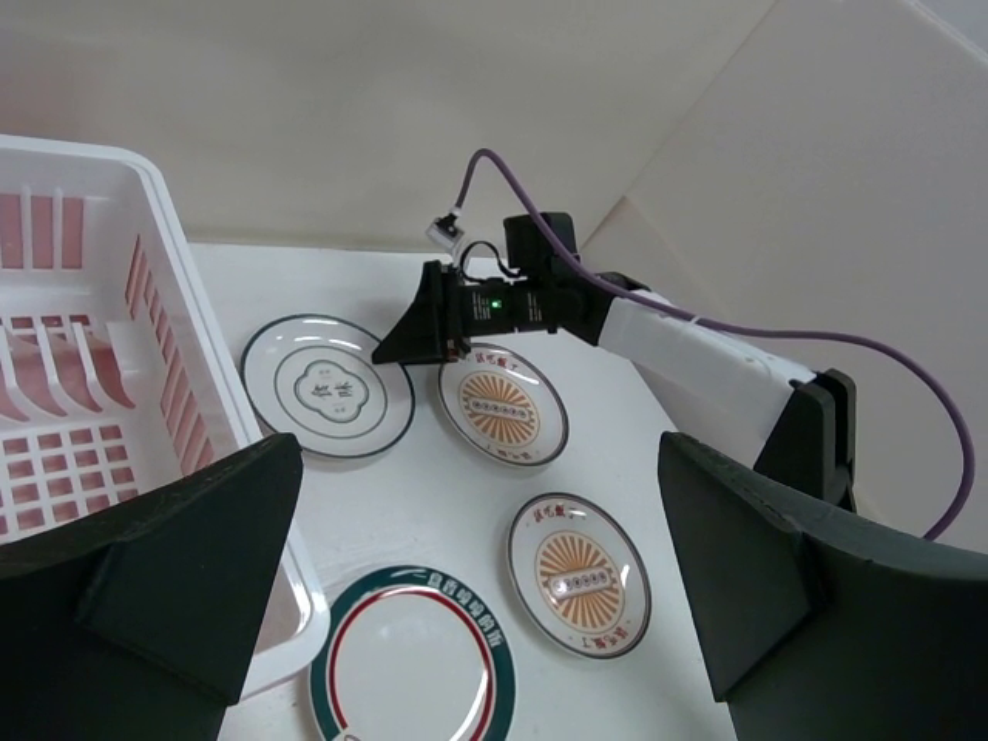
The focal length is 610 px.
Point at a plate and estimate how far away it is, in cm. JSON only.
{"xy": [314, 382], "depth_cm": 61.6}
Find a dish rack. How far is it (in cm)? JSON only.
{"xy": [121, 392], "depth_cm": 47.7}
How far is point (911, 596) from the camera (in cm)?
5.8
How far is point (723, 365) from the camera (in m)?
0.49
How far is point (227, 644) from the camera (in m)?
0.11
